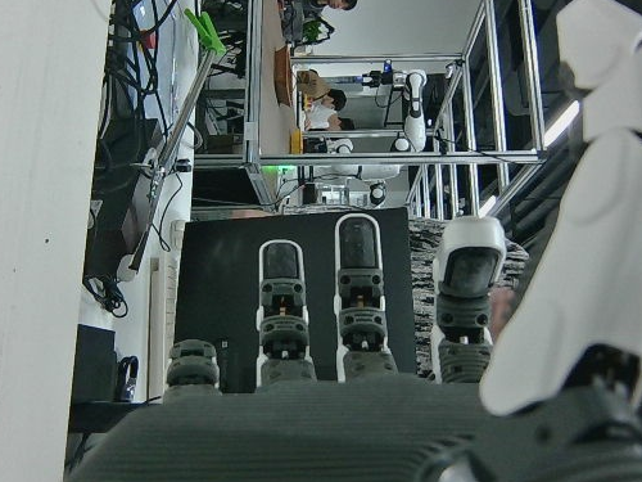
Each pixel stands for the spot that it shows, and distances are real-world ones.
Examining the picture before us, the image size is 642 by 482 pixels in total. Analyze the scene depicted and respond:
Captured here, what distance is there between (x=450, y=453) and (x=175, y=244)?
114.4 cm

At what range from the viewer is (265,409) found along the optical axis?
0.254ft

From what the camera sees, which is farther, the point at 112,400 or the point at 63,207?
the point at 112,400

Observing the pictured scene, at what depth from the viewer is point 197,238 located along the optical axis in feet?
2.904

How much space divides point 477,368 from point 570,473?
129 millimetres

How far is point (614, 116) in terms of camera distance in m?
0.089

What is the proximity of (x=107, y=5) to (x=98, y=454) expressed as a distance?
0.636 meters

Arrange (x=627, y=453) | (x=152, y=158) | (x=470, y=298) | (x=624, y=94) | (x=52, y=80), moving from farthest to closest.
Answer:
1. (x=152, y=158)
2. (x=52, y=80)
3. (x=470, y=298)
4. (x=624, y=94)
5. (x=627, y=453)

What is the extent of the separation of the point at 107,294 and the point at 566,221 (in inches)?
30.44

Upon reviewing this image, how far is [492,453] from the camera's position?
69mm

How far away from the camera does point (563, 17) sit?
0.109m

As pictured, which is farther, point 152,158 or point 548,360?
point 152,158

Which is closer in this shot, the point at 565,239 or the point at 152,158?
the point at 565,239

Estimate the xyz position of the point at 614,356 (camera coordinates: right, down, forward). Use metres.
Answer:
(0.037, 0.014, 0.075)

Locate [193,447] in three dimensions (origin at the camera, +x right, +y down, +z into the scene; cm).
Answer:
(-1.5, 2.5, 7.2)

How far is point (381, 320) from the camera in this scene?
0.223m

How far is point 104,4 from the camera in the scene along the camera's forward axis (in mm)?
611

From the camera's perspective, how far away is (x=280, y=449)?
0.071 m

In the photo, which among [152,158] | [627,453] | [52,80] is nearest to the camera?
[627,453]

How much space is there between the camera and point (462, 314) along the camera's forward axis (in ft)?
0.665

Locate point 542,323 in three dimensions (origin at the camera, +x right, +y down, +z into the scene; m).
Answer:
(0.029, 0.011, 0.080)

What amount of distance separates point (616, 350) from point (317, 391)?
38 millimetres

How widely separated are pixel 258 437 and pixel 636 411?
46mm
